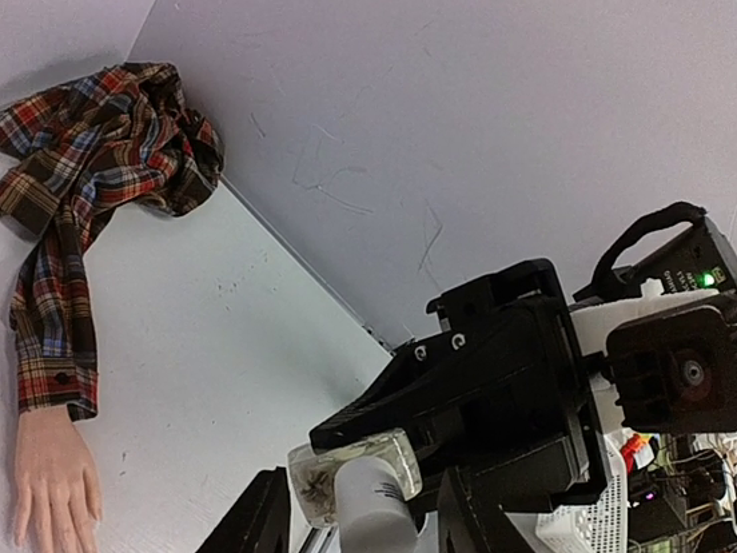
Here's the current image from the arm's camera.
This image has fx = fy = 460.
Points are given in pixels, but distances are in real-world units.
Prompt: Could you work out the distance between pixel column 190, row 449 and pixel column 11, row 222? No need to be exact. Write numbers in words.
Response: three hundred fifty-nine millimetres

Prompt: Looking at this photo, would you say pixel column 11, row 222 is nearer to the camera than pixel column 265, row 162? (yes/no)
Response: yes

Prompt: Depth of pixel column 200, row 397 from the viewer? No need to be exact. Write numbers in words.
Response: five hundred twenty-two millimetres

